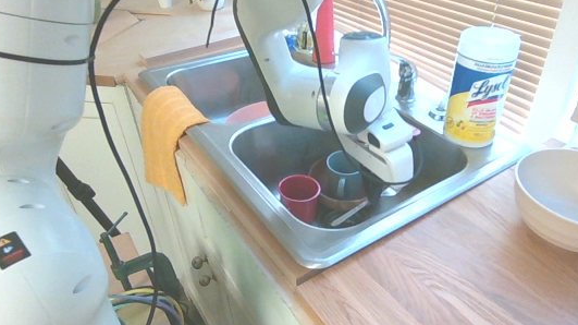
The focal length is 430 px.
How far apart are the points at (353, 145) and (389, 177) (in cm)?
11.2
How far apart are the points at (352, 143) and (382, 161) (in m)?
0.097
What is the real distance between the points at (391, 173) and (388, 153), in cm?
3.9
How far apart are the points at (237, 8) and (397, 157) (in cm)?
34.7
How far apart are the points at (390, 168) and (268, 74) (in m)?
0.255
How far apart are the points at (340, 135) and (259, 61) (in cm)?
29.5
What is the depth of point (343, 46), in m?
0.657
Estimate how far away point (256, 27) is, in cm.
52.4
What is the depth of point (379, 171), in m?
0.773
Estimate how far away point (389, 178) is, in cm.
75.0
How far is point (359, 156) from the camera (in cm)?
81.8
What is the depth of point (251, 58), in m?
0.607
